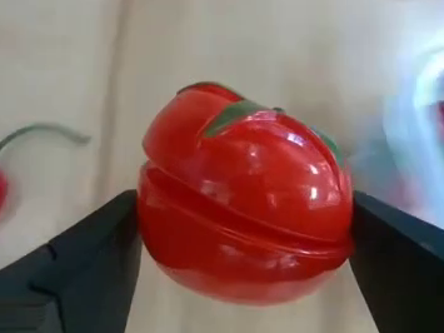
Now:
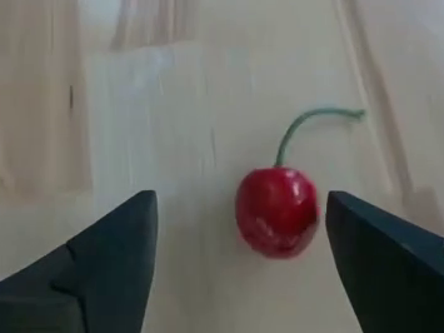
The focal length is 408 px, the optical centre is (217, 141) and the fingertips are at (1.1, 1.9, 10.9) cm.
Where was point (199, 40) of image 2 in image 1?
out of view
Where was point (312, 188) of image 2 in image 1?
[4, 183]
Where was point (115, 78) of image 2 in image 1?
out of view
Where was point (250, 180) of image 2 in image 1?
out of view
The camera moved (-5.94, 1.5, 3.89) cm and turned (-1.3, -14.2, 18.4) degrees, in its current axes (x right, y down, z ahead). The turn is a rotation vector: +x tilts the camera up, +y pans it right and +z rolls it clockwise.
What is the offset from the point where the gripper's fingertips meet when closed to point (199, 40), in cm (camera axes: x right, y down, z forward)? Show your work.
Same point in image 1: out of view, so can't triangulate
Estimated depth ≈ 14.7 cm
Right of the camera = (x − centre x) × depth ÷ focal length = (199 − 217) × 14.7 ÷ 408 = -0.6 cm
Down from the camera = (y − centre y) × depth ÷ focal length = (40 − 141) × 14.7 ÷ 408 = -3.6 cm
From the fingertips = (right, down, depth) − fingertips = (-0.6, -3.6, 14.7) − (1.1, 1.9, 10.9) = (-1.7, -5.5, 3.8) cm
Between the fingers? no
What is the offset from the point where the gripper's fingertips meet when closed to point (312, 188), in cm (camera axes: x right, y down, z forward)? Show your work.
Same point in image 1: (4, 183)
Lens distortion: small
Without the rotation = (4, 183) rotated by (1.3, 14.2, -18.4) degrees = (139, 215)
Parallax in x = 139 − 312 = -173 px
Pixels from centre = 139 − 217 = -78 px
Depth = (focal length × move right − pixels from centre × move ahead) ÷ parallax = (408 × (-5.94) − (-78) × 3.89) ÷ (-173) = (-2423.52 − (-303.42)) ÷ (-173) = -2120.1 ÷ (-173) = 12.3 cm
Right of the camera = (x − centre x) × depth ÷ focal length = (312 − 217) × 12.3 ÷ 408 = 2.9 cm
Down from the camera = (y − centre y) × depth ÷ focal length = (188 − 141) × 12.3 ÷ 408 = 1.4 cm
From the fingertips = (right, down, depth) − fingertips = (2.9, 1.4, 12.3) − (1.1, 1.9, 10.9) = (1.8, -0.5, 1.4) cm
Between the fingers? maybe
